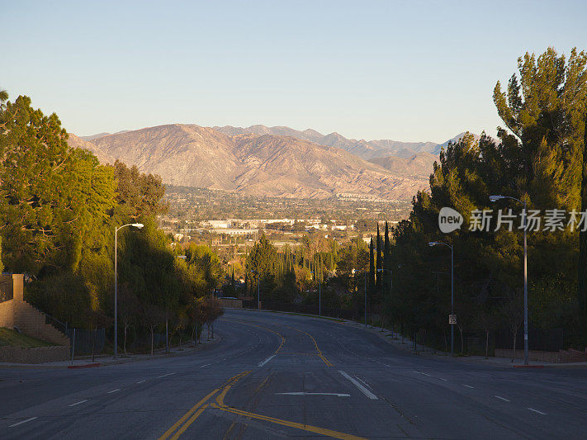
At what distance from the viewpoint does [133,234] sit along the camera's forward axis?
55.8 m

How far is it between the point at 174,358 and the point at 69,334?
32.3 ft

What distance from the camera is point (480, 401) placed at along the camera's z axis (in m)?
17.2

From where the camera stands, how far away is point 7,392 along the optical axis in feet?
65.3

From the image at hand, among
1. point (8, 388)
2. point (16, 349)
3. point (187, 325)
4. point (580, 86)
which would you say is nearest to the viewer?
point (8, 388)

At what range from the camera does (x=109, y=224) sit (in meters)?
53.9

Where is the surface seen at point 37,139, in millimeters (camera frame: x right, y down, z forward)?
(-20178, -6378, 49152)

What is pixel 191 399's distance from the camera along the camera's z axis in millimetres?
17491

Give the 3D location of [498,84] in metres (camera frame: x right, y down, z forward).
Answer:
(17.61, -11.64, 53.75)

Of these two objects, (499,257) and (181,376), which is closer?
(181,376)

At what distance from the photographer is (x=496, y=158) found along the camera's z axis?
172ft

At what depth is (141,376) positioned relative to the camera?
86.7 feet

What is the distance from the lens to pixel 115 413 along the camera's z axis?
14.8 m

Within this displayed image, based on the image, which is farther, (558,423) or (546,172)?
(546,172)

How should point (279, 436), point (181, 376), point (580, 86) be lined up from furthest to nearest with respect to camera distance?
point (580, 86) → point (181, 376) → point (279, 436)

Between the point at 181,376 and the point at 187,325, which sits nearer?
the point at 181,376

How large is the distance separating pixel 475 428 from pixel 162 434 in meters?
6.28

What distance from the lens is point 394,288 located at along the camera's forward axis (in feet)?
208

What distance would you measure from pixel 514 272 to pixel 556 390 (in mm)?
27062

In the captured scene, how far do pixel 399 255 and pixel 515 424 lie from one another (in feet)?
168

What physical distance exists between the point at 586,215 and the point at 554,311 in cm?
800

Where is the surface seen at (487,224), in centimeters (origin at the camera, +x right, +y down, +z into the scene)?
(1573, 40, 5068)

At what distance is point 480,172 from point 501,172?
1935mm
